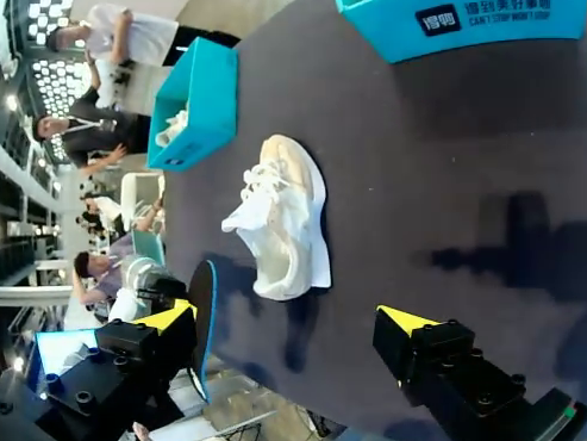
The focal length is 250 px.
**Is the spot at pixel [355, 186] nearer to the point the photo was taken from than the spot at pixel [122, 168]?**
yep

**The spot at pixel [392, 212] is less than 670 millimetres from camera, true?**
yep

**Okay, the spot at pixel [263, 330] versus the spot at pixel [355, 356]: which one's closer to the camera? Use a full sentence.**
The spot at pixel [263, 330] and the spot at pixel [355, 356] differ in depth, and the closer of them is the spot at pixel [355, 356].

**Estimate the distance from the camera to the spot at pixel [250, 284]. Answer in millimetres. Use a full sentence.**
The distance from the camera to the spot at pixel [250, 284] is 562 millimetres.

